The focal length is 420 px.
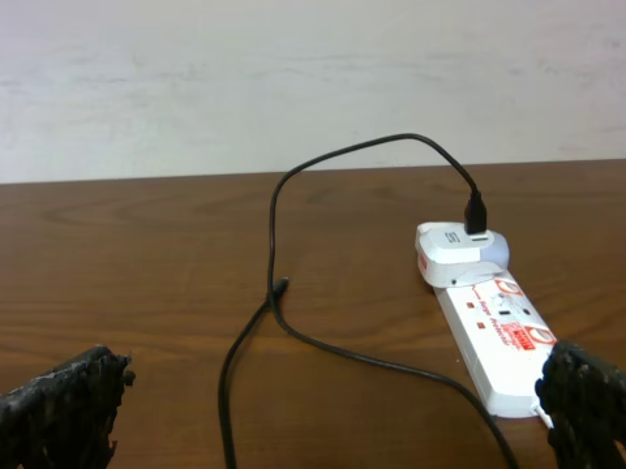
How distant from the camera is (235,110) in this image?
1.904ft

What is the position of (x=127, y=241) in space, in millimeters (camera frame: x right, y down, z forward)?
(-208, 8, 479)

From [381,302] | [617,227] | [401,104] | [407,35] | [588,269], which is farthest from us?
[401,104]

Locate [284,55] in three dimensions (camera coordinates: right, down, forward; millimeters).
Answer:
(-36, -231, 544)

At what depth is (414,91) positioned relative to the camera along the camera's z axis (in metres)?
0.57

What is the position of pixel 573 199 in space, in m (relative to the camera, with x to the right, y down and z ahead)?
(0.327, -0.043, 0.520)

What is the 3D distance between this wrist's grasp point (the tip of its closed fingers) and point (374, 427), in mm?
201

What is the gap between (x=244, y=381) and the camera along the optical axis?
1.010 feet

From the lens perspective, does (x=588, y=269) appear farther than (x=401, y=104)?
No

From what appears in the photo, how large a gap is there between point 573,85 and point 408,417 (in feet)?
1.73

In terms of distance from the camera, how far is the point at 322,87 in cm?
56.6

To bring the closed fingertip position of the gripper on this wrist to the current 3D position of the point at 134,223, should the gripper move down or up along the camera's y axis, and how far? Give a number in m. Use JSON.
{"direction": "up", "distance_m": 0.048}

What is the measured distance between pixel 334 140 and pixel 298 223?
0.17 m

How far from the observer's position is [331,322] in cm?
35.5

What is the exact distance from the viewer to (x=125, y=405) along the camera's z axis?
0.966ft

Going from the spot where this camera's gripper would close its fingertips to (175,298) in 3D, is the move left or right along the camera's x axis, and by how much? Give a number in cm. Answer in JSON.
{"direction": "left", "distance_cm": 12.7}

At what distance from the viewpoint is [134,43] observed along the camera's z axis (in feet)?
1.75

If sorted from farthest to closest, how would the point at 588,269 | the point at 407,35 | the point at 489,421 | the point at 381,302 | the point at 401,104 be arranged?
1. the point at 401,104
2. the point at 407,35
3. the point at 588,269
4. the point at 381,302
5. the point at 489,421

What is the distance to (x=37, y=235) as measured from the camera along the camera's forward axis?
0.50 metres

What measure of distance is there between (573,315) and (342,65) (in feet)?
1.30

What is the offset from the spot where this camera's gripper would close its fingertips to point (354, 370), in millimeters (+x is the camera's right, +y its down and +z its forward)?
(28, 66, 216)

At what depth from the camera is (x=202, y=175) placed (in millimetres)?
630

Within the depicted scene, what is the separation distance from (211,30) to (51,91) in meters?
0.23

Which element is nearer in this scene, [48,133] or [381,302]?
[381,302]

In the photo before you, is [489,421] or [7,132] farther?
[7,132]

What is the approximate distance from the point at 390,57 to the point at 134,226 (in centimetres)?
38.6

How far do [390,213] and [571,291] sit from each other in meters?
0.21
